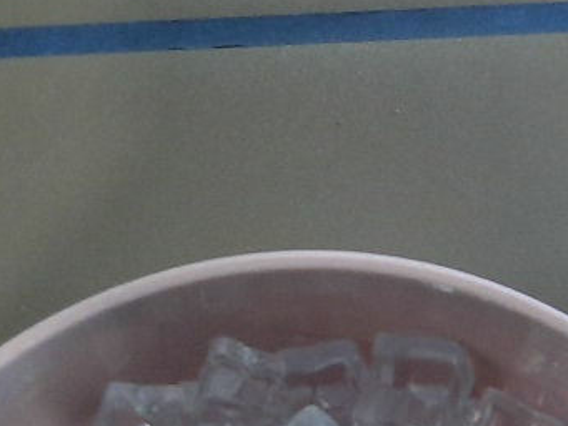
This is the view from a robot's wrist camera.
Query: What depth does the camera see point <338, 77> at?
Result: Estimated at 24.9 cm.
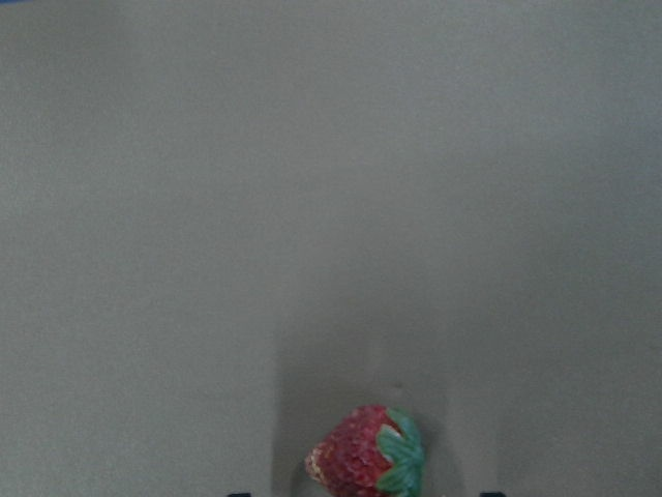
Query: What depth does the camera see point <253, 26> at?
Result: Estimated at 17.5 cm.
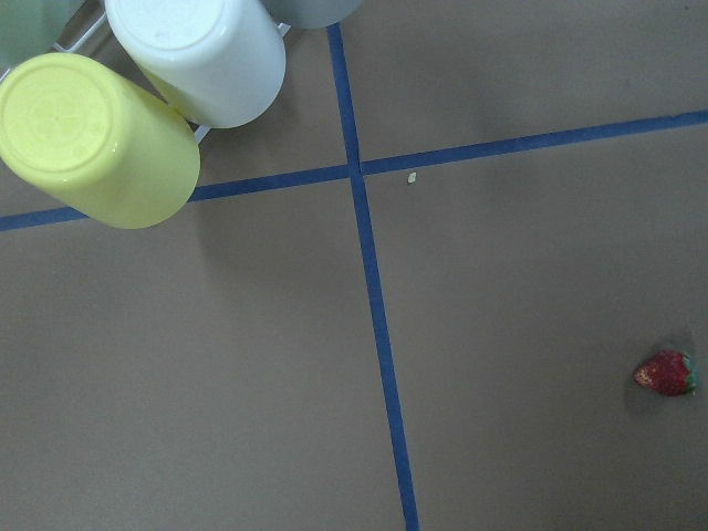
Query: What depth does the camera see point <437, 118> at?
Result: Estimated at 36.9 cm.
